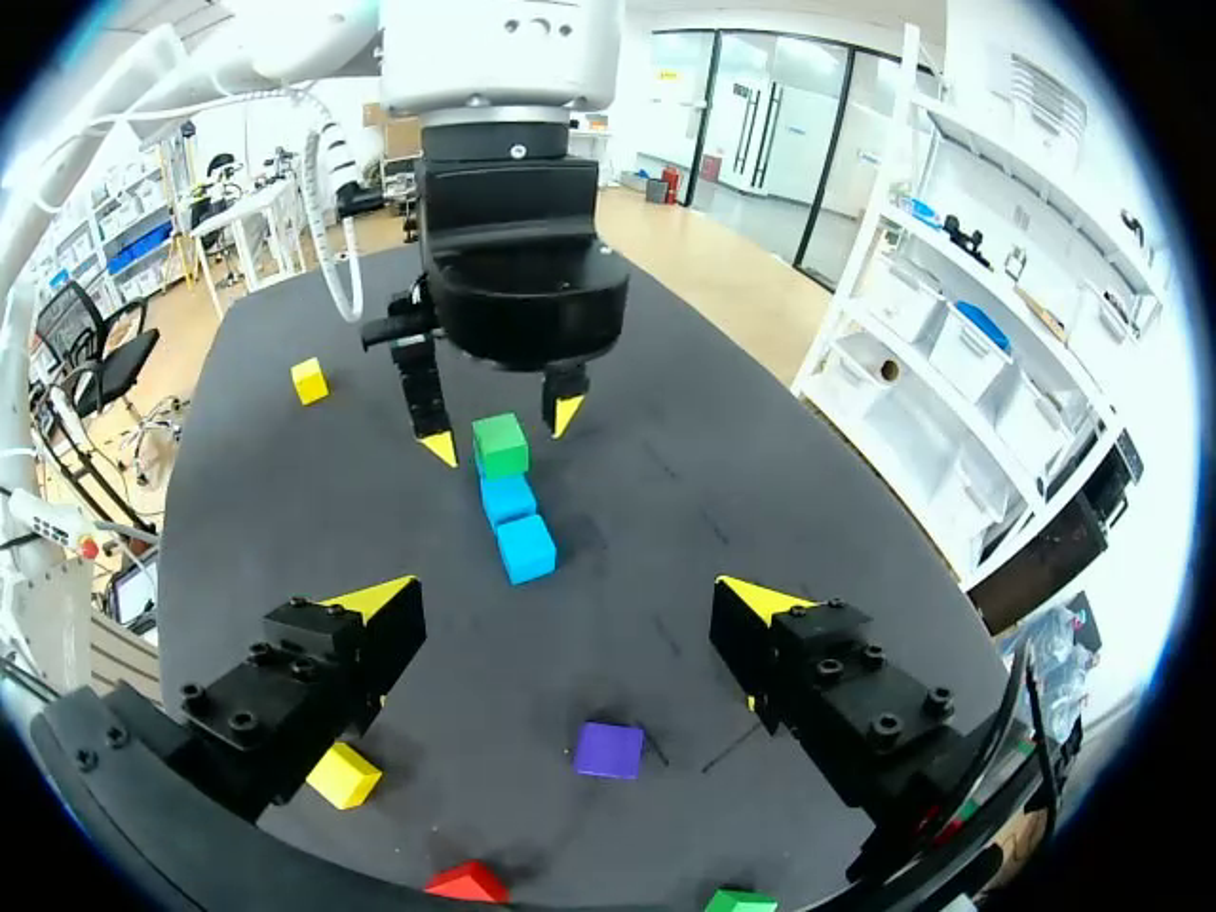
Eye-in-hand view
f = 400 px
### Scanning the photo bottom row first and moving up, which gets encountered earlier, the small purple cube near (610, 749) or the green cube near (500, 445)? Answer in JSON.
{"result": "the small purple cube"}

### Suppose someone rolled the small purple cube near (610, 749) directly at the yellow cube near (306, 375). Would it head toward the right or left of the photo? Answer in JSON.
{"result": "left"}

### One person says the yellow cube near (306, 375) is left of the green cube near (500, 445) in the camera view; another says right. Which word did the mistaken person use: right or left? Answer in JSON.
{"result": "right"}

